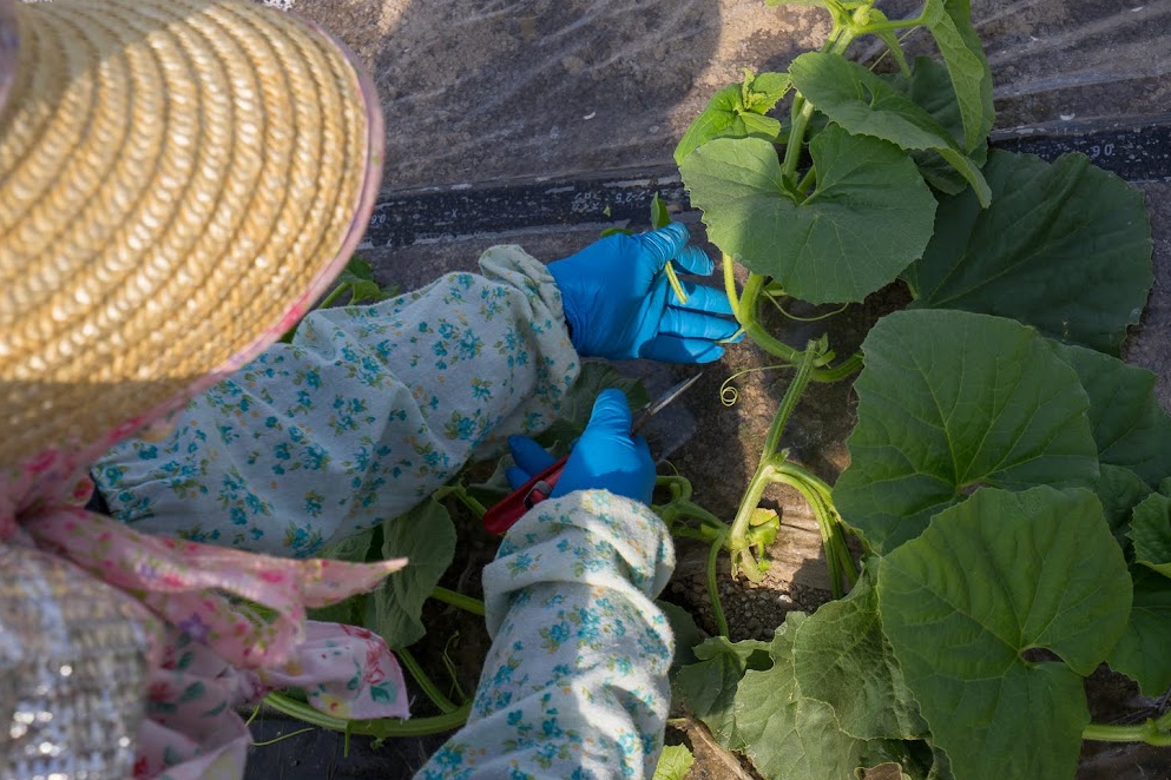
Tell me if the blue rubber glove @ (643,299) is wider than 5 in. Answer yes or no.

No.

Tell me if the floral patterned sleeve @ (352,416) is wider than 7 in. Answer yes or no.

No.

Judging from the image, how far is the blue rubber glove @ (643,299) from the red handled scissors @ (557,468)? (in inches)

6.0 in.

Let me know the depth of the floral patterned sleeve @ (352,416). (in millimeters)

1011 mm.

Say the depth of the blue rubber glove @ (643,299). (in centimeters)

117.7 cm.

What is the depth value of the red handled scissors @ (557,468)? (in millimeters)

1114 mm.

